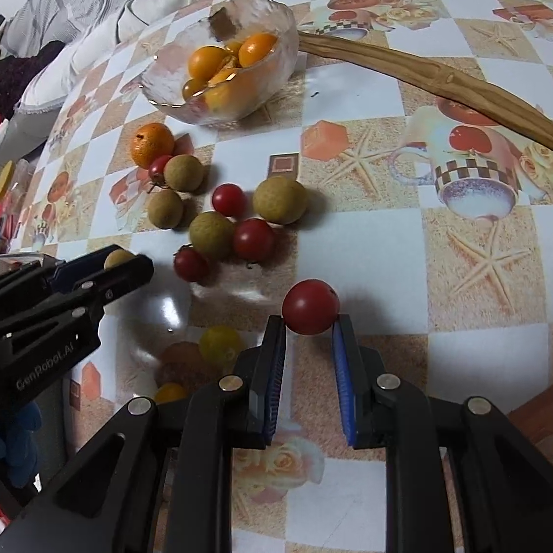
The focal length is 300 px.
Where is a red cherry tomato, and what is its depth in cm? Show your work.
Location: (310, 307)
Edge pixels: (282, 307), (339, 307)
Span in the image = 339 − 282 = 57 px
Actual span ≈ 2.3 cm
Depth = focal length × actual span / span in the image = 300 × 2.3 / 57 = 12.1 cm
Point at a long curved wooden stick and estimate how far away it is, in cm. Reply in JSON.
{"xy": [444, 80], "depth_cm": 15.8}
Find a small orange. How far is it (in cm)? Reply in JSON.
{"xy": [154, 140], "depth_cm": 19.0}
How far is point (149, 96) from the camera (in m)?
0.179
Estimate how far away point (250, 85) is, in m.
0.163
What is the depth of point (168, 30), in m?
0.299
